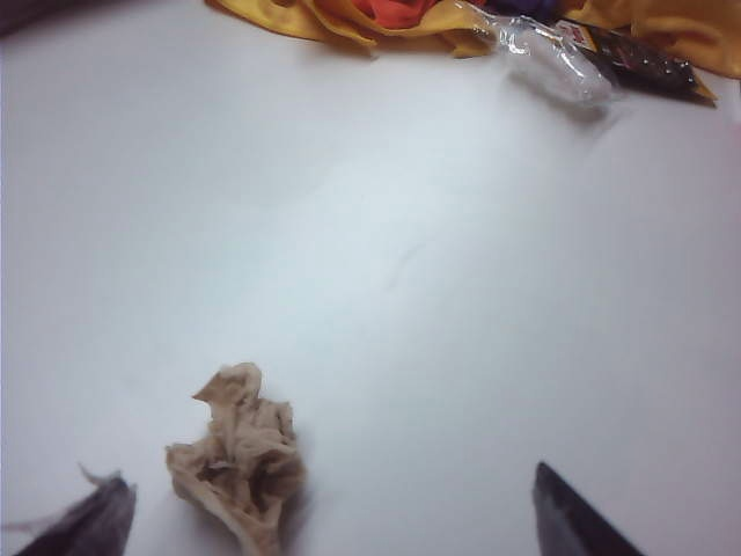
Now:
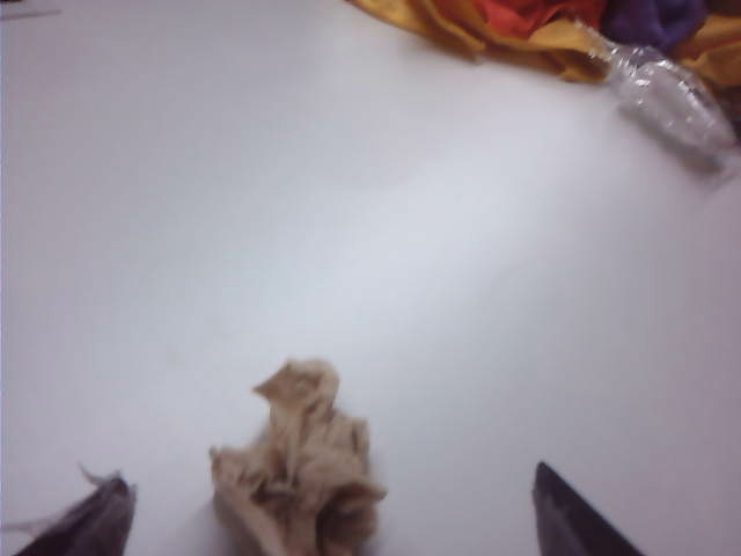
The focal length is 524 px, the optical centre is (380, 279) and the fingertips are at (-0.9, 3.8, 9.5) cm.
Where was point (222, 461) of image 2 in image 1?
[174, 454]
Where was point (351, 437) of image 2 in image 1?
[275, 417]
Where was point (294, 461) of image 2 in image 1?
[231, 443]
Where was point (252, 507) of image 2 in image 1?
[198, 482]
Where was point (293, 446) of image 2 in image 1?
[229, 432]
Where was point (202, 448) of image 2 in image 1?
[158, 446]
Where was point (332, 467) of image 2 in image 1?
[256, 442]
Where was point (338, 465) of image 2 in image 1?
[261, 439]
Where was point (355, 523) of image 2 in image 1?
[283, 479]
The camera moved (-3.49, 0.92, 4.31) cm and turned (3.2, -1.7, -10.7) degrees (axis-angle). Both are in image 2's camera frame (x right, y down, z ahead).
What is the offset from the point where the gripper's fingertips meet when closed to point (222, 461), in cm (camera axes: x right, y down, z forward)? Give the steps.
Match in image 1: (174, 454)
Lens distortion: small
Without the rotation = (174, 454) rotated by (-3.2, 1.7, 10.7) degrees = (156, 444)
Parallax in x = 156 - 222 = -66 px
Pixels from centre = 156 - 380 = -224 px
Depth = (focal length * move right - pixels from centre * move ahead) / parallax = (524 * (-3.49) - (-224) * 4.31) / (-66) = (-1828.76 - (-965.44)) / (-66) = -863.32 / (-66) = 13.1 cm
Right of the camera = (x - centre x) * depth / focal length = (222 - 380) * 13.1 / 524 = -3.9 cm
Down from the camera = (y - centre y) * depth / focal length = (461 - 279) * 13.1 / 524 = 4.5 cm
Offset = (right, down, depth) - fingertips = (-3.9, 4.5, 13.1) - (-0.9, 3.8, 9.5) = (-3.0, 0.7, 3.6) cm
Would the fingertips close on that exact spot? no
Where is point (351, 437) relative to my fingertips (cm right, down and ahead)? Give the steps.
Match in image 1: (275, 417)
Lens distortion: small
Without the rotation = (275, 417) rotated by (-3.2, 1.7, 10.7) degrees = (263, 427)
Parallax in x = 263 - 351 = -88 px
Pixels from centre = 263 - 380 = -117 px
Depth = (focal length * move right - pixels from centre * move ahead) / parallax = (524 * (-3.49) - (-117) * 4.31) / (-88) = (-1828.76 - (-504.27)) / (-88) = -1324.49 / (-88) = 15.1 cm
Right of the camera = (x - centre x) * depth / focal length = (351 - 380) * 15.1 / 524 = -0.8 cm
Down from the camera = (y - centre y) * depth / focal length = (437 - 279) * 15.1 / 524 = 4.6 cm
Offset = (right, down, depth) - fingertips = (-0.8, 4.6, 15.1) - (-0.9, 3.8, 9.5) = (0.1, 0.8, 5.6) cm
Would the fingertips close on that exact spot? no
